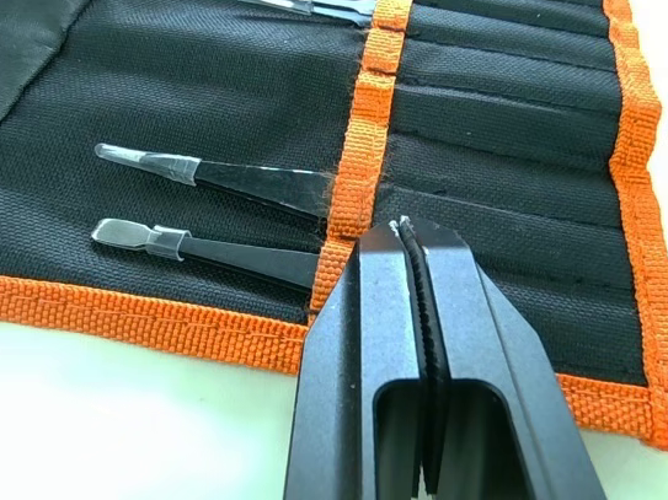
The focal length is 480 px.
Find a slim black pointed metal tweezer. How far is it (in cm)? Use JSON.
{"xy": [298, 192], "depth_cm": 11.0}
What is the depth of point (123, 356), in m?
0.095
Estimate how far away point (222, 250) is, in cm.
9.8
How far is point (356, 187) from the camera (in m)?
0.111
